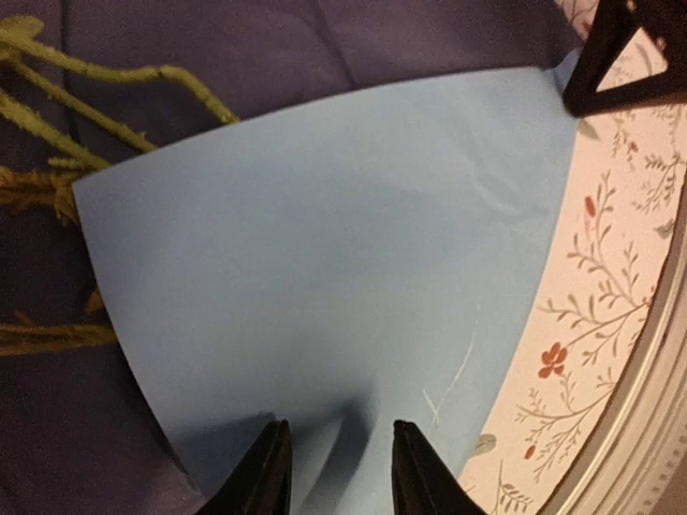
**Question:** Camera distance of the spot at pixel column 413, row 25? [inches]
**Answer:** 5.7 inches

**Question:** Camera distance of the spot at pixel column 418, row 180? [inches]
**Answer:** 5.3 inches

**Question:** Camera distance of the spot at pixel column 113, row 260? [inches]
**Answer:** 4.3 inches

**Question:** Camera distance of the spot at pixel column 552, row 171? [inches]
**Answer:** 6.0 inches

